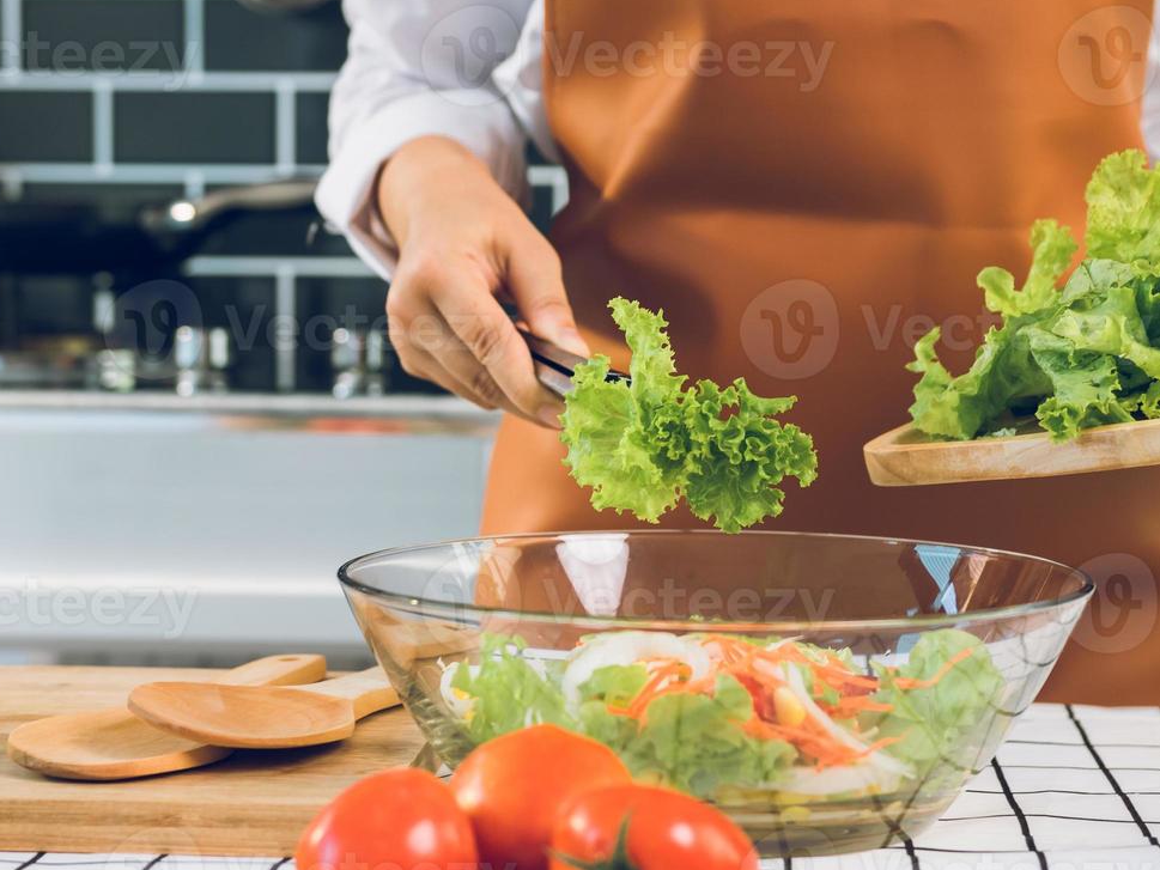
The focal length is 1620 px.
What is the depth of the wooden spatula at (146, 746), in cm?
75.4
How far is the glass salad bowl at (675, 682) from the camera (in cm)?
63.8
